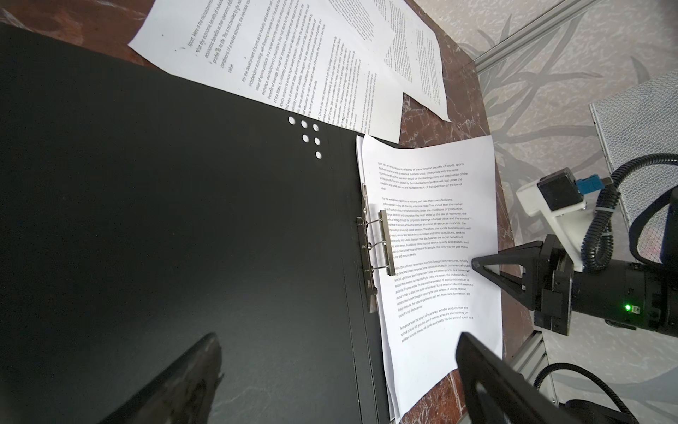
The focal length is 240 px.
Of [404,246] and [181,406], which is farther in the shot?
[404,246]

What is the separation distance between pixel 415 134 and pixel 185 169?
1.127 ft

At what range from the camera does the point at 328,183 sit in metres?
0.256

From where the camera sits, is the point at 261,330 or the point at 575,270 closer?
the point at 261,330

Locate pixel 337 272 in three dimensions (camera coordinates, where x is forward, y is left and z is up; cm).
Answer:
(24.1, 0.1, -5.9)

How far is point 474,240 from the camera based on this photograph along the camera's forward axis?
0.339 m

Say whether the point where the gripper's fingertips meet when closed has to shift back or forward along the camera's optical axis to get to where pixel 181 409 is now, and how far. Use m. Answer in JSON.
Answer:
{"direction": "back", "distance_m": 0.020}

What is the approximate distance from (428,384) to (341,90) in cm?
36.1

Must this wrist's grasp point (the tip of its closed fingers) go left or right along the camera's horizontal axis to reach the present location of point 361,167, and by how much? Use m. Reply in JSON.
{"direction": "right", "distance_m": 0.030}

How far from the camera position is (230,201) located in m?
0.189

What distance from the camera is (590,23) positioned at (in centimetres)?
55.8

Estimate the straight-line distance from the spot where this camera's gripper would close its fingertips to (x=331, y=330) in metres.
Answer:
0.141

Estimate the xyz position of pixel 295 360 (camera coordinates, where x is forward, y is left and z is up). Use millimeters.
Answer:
(198, 35, -117)

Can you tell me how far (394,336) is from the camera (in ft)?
0.896

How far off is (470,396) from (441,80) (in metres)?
0.563

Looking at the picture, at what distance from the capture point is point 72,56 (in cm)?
14.6

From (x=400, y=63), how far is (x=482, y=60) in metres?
0.476

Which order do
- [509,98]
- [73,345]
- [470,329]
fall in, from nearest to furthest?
[73,345] < [470,329] < [509,98]

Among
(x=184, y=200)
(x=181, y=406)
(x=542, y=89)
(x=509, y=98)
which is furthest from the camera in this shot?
(x=509, y=98)

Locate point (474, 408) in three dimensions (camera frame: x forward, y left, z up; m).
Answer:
(0.083, -0.047, -0.064)

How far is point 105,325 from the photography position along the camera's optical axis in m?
0.134

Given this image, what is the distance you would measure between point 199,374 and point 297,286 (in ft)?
0.433

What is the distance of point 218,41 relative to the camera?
0.208 meters

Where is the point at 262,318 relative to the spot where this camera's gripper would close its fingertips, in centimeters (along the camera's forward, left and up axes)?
(9.4, 5.9, -2.9)

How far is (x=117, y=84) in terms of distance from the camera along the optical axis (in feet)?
0.517

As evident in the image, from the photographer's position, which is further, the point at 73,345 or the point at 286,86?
the point at 286,86

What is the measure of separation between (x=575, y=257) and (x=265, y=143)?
0.323 m
